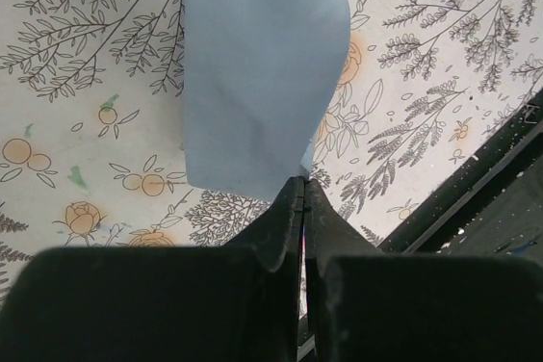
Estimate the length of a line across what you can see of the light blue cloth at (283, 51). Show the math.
Actual size: about 7.3 cm
Edge pixels: (186, 50), (346, 52)
Size in pixels = sqrt((346 - 186)^2 + (52 - 50)^2) = 160 px
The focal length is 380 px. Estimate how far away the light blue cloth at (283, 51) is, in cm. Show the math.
Distance from the camera = focal length * actual size / size in pixels = 380 * 7.3 / 160 = 17.3 cm
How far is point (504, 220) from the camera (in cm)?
27.6
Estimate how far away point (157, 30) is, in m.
0.17
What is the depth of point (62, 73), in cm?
16.4
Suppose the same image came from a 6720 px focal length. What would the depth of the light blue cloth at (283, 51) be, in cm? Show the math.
Distance from the camera = focal length * actual size / size in pixels = 6720 * 7.3 / 160 = 306.6 cm
